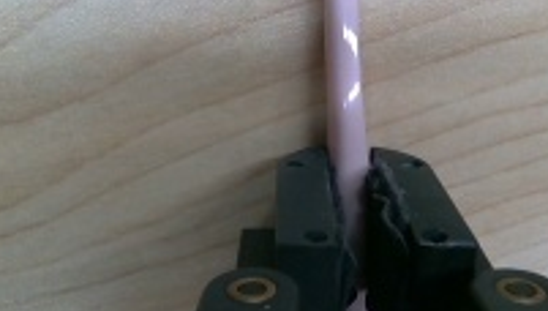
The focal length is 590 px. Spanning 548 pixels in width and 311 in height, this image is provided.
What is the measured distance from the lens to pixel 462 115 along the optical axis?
110mm

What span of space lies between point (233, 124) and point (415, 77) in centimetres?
3.4

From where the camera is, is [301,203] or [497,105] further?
[497,105]

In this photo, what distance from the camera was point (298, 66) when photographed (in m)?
0.104

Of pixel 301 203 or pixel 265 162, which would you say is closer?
pixel 301 203

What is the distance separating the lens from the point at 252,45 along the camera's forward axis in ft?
0.337

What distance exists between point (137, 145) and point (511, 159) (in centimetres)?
7.0

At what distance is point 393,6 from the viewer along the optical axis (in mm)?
105

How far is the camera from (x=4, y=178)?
3.95 inches

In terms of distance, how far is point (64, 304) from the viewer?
0.105 m

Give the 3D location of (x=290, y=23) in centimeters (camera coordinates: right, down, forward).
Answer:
(0.3, -2.3, 10.3)

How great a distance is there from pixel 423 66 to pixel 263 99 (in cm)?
3.0

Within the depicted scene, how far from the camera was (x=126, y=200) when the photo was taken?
0.340 feet

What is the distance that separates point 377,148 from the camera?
0.341 feet

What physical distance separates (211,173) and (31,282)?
0.037 meters

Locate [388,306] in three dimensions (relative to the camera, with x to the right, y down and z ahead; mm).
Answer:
(16, 21, 82)

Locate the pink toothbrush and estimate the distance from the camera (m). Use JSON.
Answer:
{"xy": [339, 85], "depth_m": 0.104}
